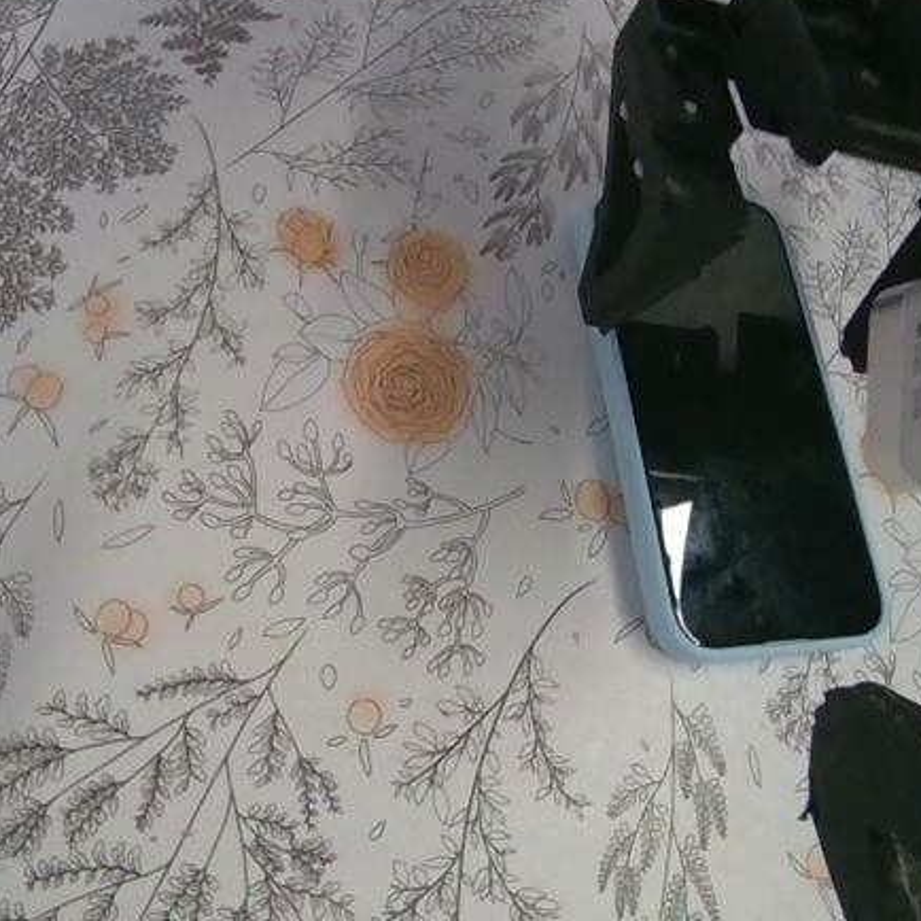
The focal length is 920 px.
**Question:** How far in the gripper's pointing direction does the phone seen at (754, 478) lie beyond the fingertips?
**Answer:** About 17.1 centimeters.

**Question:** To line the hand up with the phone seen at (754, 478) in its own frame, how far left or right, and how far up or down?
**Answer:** Right by 11.5 centimeters, down by 6.4 centimeters.

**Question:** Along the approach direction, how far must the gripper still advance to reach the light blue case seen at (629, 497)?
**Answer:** About 16.4 centimeters.

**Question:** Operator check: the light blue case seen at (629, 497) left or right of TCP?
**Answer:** Right.

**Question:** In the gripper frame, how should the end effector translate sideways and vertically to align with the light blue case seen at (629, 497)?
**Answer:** Right by 7.6 centimeters, down by 6.6 centimeters.

